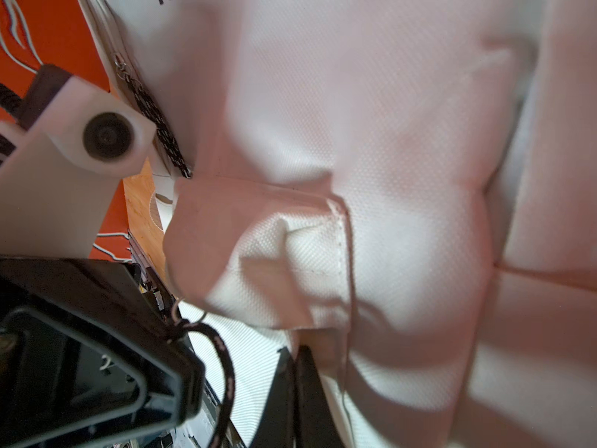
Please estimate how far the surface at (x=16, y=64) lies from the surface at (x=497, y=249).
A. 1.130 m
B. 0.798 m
B
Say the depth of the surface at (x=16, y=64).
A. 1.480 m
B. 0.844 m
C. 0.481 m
C
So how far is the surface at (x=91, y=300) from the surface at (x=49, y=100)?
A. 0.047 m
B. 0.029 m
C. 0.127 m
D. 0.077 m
D
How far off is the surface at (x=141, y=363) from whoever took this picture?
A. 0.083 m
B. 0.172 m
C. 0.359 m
A
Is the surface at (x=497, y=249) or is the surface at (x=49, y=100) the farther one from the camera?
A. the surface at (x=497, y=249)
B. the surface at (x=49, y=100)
B
